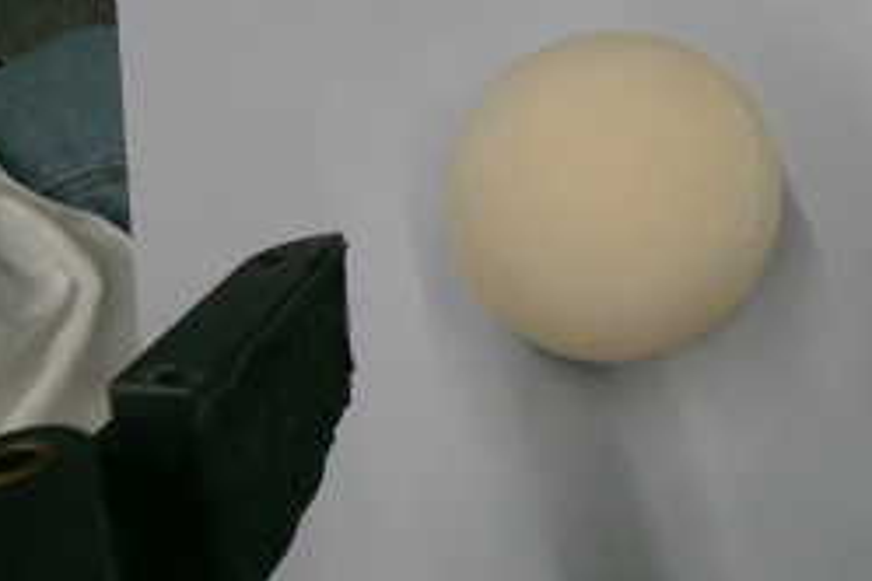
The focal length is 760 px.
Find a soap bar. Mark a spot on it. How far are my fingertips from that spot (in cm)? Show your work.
Where the fingertips would meet: pixel (612, 264), depth ≈ 11.2 cm
Soap bar: pixel (611, 194), depth ≈ 13.9 cm
Ahead = object depth - fingertip depth = 13.9 - 11.2 = 2.7 cm
Right of the fingertips ≈ 0.2 cm
Down from the fingertips ≈ -1.1 cm
Distance = sqrt(ahead^2 + right^2 + down^2) = sqrt(2.7^2 + 0.2^2 + (-1.1)^2) = 2.9 cm
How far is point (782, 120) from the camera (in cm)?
18.5
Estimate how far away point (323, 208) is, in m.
0.18
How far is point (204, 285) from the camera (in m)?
0.18
